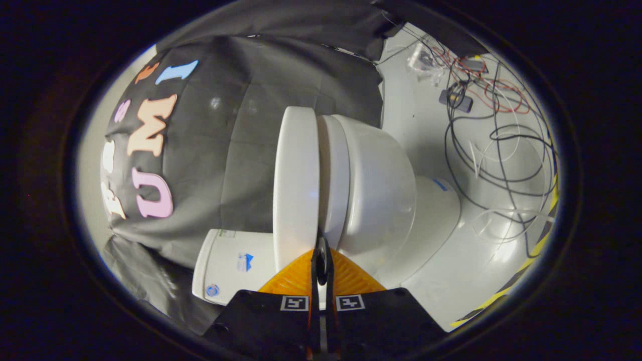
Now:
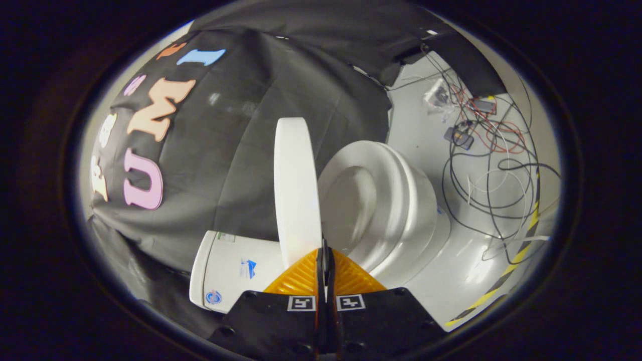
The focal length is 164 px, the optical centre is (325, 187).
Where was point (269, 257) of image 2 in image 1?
[266, 250]
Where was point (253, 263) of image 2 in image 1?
[250, 257]
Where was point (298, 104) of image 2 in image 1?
[280, 94]
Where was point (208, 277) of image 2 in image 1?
[208, 272]
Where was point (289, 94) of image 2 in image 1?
[269, 86]
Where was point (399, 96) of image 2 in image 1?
[387, 67]
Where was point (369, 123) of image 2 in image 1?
[359, 100]
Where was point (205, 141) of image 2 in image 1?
[199, 147]
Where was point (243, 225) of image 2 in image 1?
[249, 220]
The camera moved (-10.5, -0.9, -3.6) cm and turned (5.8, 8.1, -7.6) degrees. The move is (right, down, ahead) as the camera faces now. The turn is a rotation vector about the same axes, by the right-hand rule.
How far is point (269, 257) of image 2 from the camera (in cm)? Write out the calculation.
Same point in image 1: (266, 250)
Lens distortion: too large to triangulate
Depth by eye ≈ 42.7 cm
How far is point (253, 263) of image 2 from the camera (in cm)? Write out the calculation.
Same point in image 1: (250, 257)
Lens distortion: too large to triangulate
Depth by eye ≈ 38.0 cm
